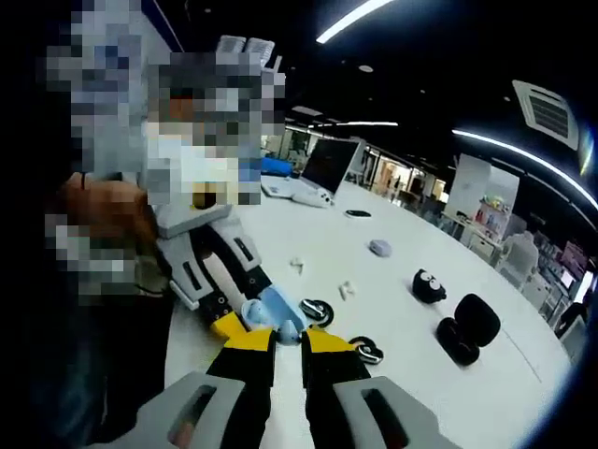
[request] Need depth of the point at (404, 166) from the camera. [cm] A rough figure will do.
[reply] 483 cm
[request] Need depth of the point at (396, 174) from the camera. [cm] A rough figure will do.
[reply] 497 cm
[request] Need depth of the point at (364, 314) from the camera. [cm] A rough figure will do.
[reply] 23 cm
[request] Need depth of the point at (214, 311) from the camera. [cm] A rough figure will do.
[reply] 14 cm
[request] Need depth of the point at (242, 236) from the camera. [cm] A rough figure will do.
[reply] 19 cm
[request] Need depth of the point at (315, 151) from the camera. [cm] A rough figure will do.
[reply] 90 cm
